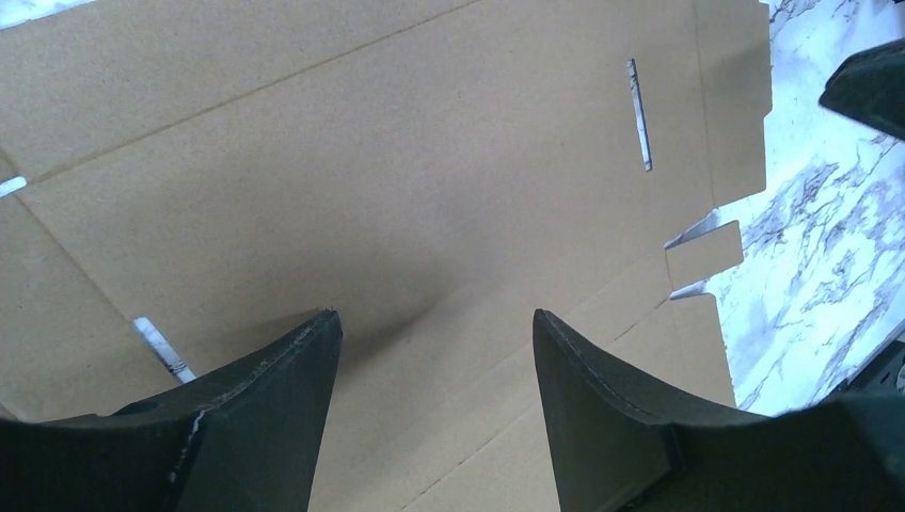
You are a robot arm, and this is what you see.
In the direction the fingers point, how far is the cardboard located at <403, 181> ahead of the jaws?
0.037 metres
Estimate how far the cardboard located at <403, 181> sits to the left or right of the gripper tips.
left 0.010 metres
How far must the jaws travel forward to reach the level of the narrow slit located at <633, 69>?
0.099 metres
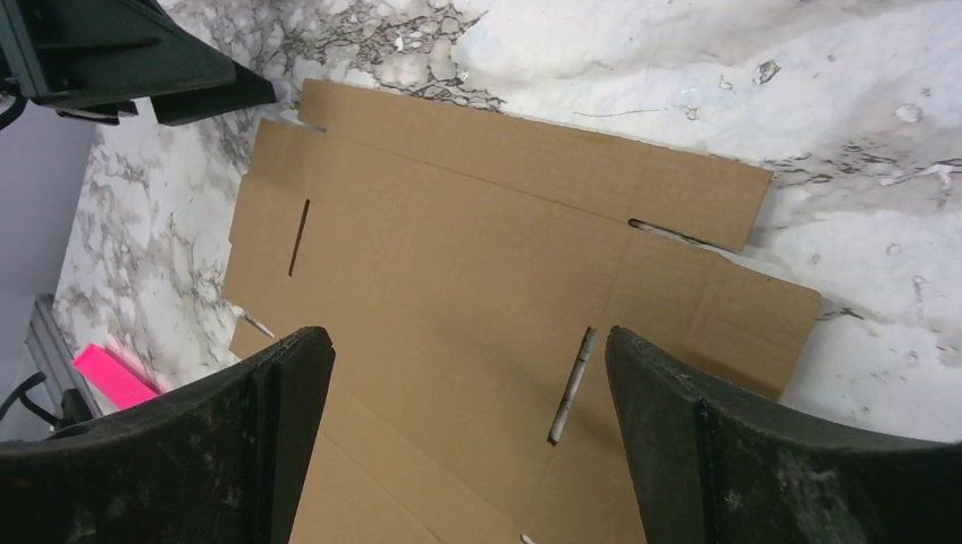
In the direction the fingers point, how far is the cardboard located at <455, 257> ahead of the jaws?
0.074 metres
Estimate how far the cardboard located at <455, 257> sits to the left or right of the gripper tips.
left 0.008 metres
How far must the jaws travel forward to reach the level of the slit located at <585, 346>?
0.020 metres
